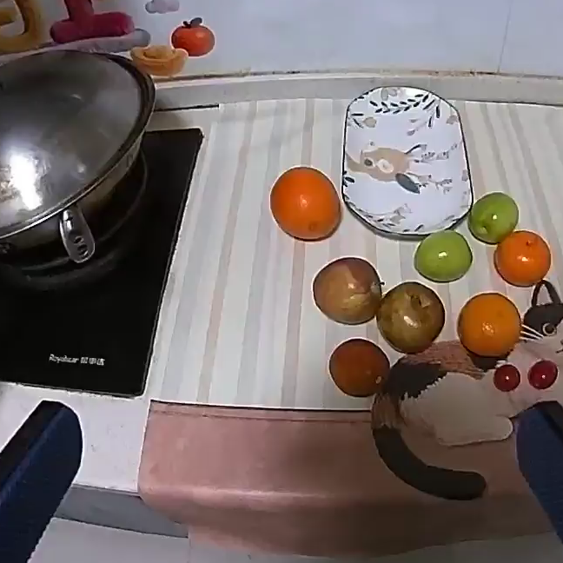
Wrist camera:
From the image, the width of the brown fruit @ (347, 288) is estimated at 6.7 cm.
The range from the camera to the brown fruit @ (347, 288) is 50.6 cm.
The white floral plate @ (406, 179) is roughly 15.8 cm across.
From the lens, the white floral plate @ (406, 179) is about 65.4 cm away.
